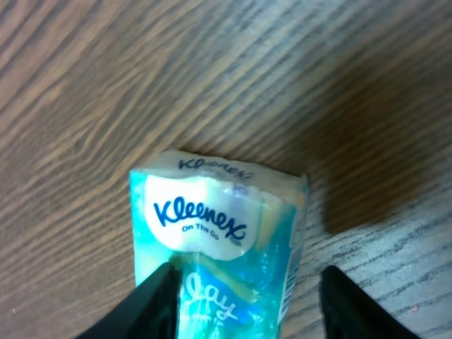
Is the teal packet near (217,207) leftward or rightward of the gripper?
Left

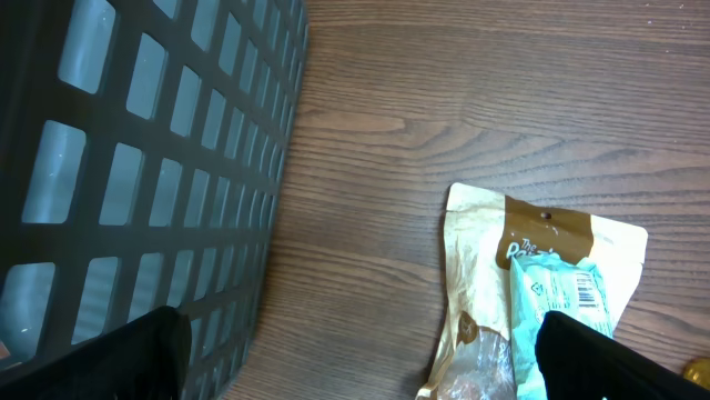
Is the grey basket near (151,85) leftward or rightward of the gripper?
Left

